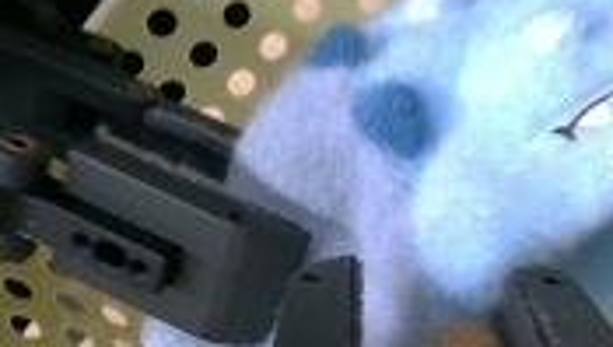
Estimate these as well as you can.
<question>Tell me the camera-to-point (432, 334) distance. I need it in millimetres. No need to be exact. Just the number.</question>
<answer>117</answer>
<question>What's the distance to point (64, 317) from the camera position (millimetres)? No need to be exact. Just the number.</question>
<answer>211</answer>
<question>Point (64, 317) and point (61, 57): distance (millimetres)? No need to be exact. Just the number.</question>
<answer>80</answer>
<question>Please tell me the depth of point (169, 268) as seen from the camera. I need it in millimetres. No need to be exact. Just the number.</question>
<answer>123</answer>
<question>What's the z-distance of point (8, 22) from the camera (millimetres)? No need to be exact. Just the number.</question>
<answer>178</answer>
